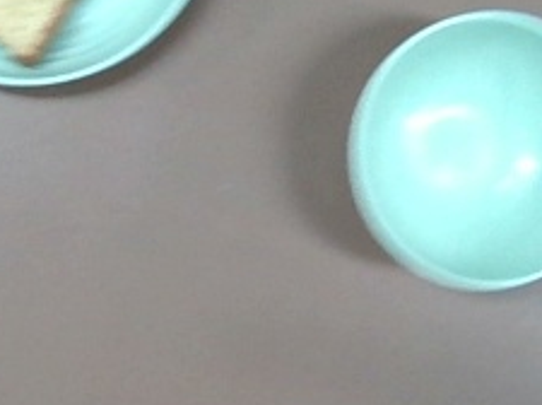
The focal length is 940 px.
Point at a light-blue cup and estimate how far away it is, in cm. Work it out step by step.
Location: (490, 141)
Edges: (489, 13), (489, 290)
Size in the image = 290 - 13 = 277 px
True size ≈ 13.9 cm
Depth = focal length * true size / size in the image = 940 * 13.9 / 277 = 47.2 cm
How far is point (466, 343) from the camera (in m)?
0.515
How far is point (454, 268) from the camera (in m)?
0.483
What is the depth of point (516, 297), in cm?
51.5
